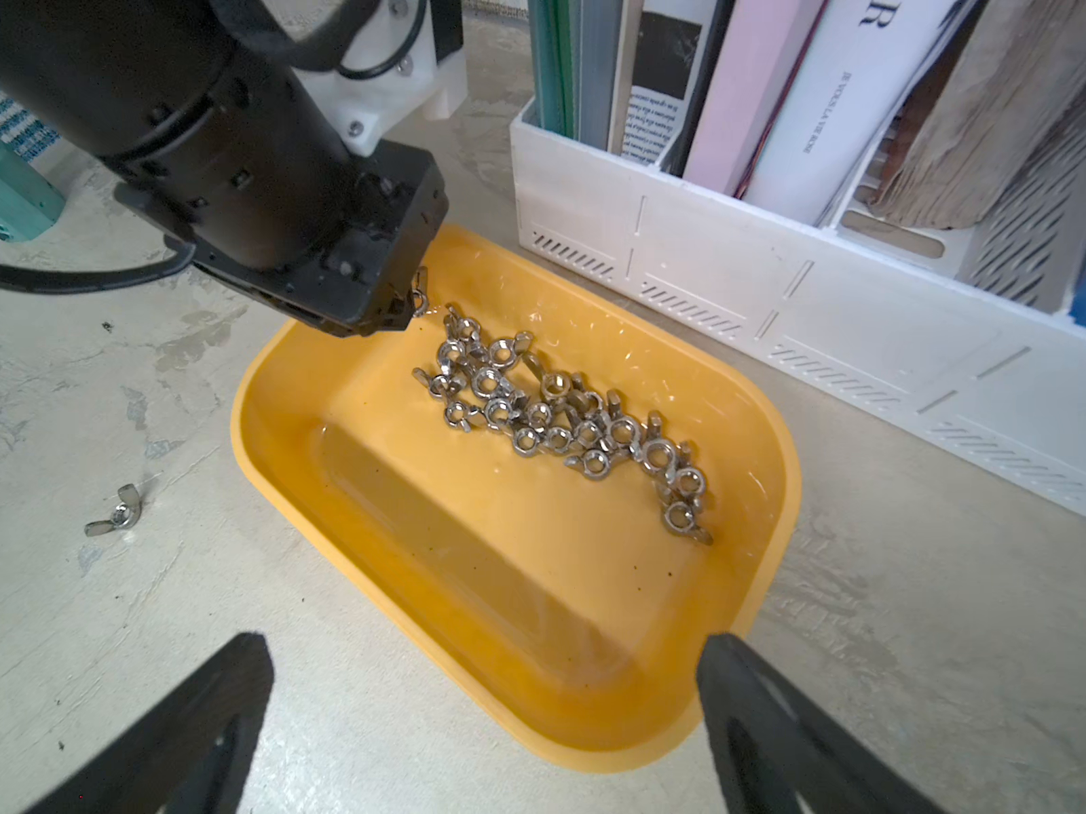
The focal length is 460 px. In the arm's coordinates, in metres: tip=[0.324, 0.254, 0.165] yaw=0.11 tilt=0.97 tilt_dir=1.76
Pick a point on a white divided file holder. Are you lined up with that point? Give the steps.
White divided file holder: at (991, 377)
Going straight down, the gripper lands at: (519, 667)
Gap right in the image: about 0.208 m
Gap up in the image: about 0.103 m
Image right, in the arm's axes = (cos(yaw), sin(yaw)) = (cos(0.11), sin(0.11)) = (0.994, 0.110)
Image up, in the arm's axes = (-sin(yaw), cos(yaw)) = (-0.110, 0.994)
Move = gap right * image right + gap up * image up = 0.208 * (0.994, 0.110) + 0.103 * (-0.110, 0.994) = (0.195, 0.125) m
New position = tip + move = (0.324, 0.254) + (0.195, 0.125) = (0.519, 0.379) m
Length of the move = sqrt(0.195^2 + 0.125^2) = 0.232 m
Lined up (within 0.02 m)? 0.232 >= 0.02, so no
